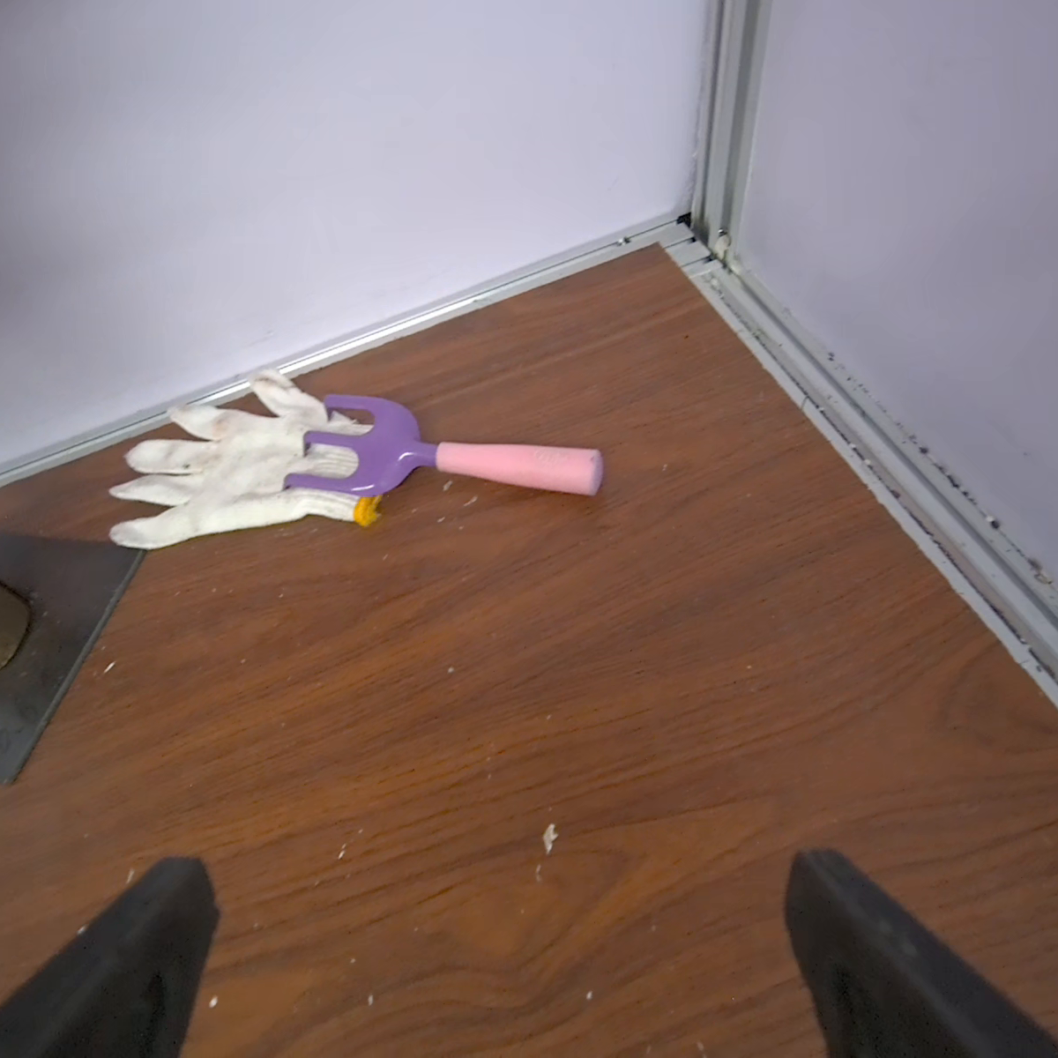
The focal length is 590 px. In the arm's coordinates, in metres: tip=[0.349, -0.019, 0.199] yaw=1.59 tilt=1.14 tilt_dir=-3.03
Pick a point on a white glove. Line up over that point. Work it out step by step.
White glove: at (221, 473)
Where the gripper would land: (564, 969)
Gap right in the picture ~ -0.224 m
Gap up in the picture ~ 0.279 m
Picture right, in the arm's axes = (cos(yaw), sin(yaw)) = (cos(1.59), sin(1.59)) = (-0.019, 1.000)
Picture up, in the arm's axes = (-sin(yaw), cos(yaw)) = (-1.000, -0.019)
Move = gap right * picture right + gap up * picture up = -0.224 * (-0.019, 1.000) + 0.279 * (-1.000, -0.019) = (-0.275, -0.229) m
Target = tip + move = (0.349, -0.019) + (-0.275, -0.229) = (0.074, -0.248) m
Length of the move = sqrt((-0.275)**2 + (-0.229)**2) = 0.358 m
Lined up before the move (within 0.02 m)? 0.358 >= 0.02, so no
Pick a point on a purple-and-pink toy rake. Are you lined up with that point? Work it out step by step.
Purple-and-pink toy rake: at (432, 457)
Where the gripper would land: (564, 969)
Gap right in the picture ~ -0.062 m
Gap up in the picture ~ 0.259 m
Picture right, in the arm's axes = (cos(yaw), sin(yaw)) = (cos(1.59), sin(1.59)) = (-0.019, 1.000)
Picture up, in the arm's axes = (-sin(yaw), cos(yaw)) = (-1.000, -0.019)
Move = gap right * picture right + gap up * picture up = -0.062 * (-0.019, 1.000) + 0.259 * (-1.000, -0.019) = (-0.258, -0.067) m
Target = tip + move = (0.349, -0.019) + (-0.258, -0.067) = (0.091, -0.086) m
Length of the move = sqrt((-0.258)**2 + (-0.067)**2) = 0.267 m
Lined up (within 0.02 m)? 0.267 >= 0.02, so no
